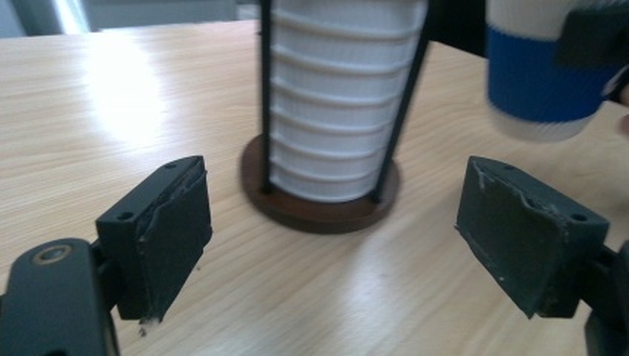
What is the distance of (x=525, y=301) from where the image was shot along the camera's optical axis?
76 mm

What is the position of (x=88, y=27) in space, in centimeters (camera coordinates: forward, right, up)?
(146.3, -103.7, 69.2)

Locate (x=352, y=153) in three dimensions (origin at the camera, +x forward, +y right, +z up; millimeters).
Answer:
(166, 20, 13)

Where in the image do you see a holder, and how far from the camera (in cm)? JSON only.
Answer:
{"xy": [319, 206], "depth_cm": 18.3}

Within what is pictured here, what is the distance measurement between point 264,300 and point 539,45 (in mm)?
181

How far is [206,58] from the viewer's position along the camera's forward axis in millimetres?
374

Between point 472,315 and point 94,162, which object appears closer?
point 472,315

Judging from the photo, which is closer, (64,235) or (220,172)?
(64,235)

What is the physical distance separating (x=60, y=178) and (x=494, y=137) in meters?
0.336

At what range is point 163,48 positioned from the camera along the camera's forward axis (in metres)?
0.389

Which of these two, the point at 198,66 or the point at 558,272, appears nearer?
the point at 558,272

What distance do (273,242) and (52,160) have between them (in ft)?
0.519

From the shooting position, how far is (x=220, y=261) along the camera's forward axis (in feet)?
0.525

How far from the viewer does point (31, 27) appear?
1.805 metres

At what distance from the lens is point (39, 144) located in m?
0.219

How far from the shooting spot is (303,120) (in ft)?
0.513

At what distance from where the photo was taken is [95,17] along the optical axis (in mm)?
1451

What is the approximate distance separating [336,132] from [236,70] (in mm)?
240
